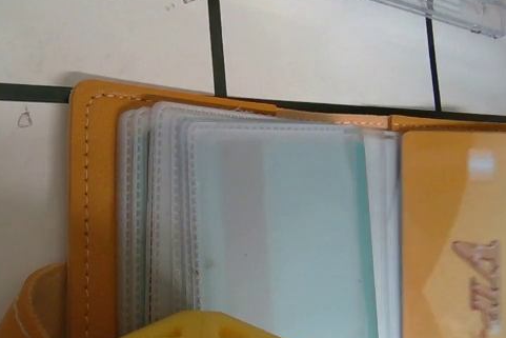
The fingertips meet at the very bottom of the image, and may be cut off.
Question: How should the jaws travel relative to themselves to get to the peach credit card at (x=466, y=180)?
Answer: Right by 8 cm, then up by 1 cm, then forward by 5 cm.

